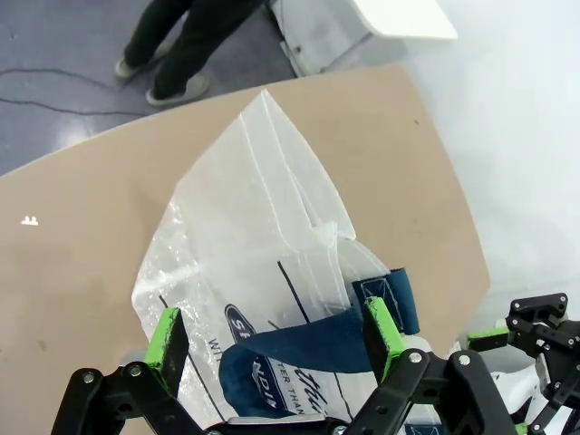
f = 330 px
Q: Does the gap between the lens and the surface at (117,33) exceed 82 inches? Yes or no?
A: no
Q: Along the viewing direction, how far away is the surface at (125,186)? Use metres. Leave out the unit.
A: 0.343
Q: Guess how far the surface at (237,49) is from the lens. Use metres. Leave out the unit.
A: 1.318
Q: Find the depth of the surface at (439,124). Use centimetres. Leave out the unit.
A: 115.6
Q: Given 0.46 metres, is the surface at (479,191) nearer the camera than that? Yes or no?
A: no
